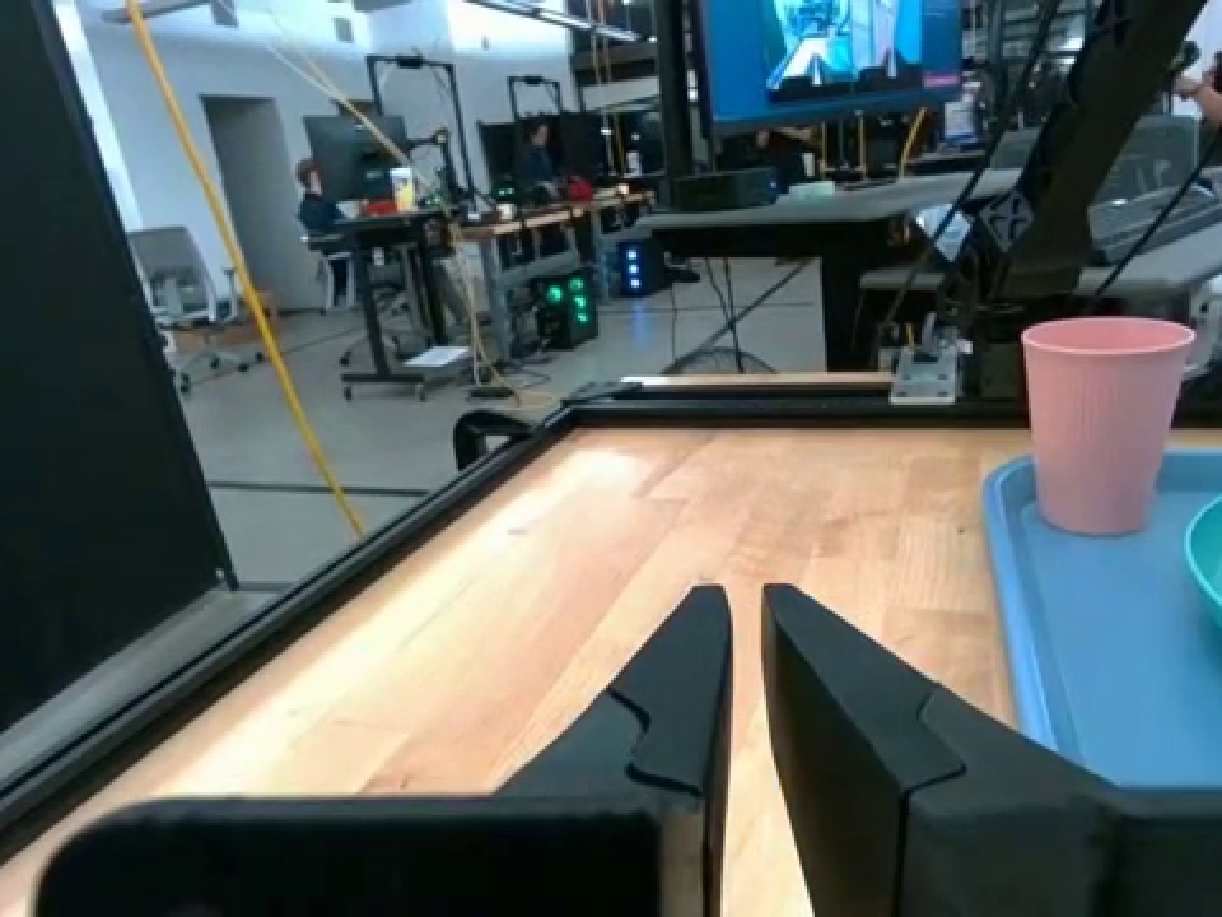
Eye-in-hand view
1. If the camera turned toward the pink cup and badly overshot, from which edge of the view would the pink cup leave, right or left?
left
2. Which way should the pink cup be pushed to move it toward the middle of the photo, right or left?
left
